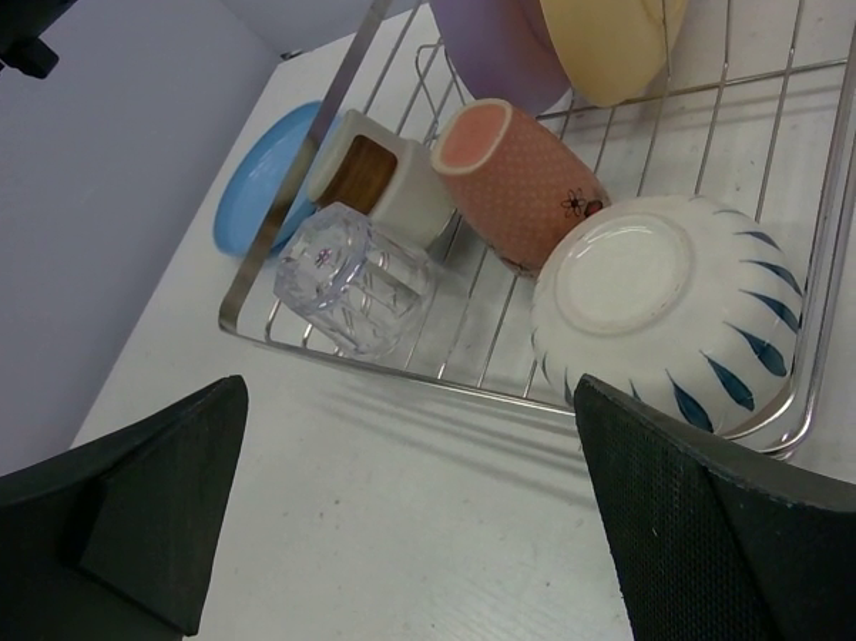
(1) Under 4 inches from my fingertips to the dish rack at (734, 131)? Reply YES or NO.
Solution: NO
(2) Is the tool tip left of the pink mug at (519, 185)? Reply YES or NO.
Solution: YES
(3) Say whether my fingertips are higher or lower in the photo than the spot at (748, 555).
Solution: higher
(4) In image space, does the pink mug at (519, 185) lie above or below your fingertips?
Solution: above
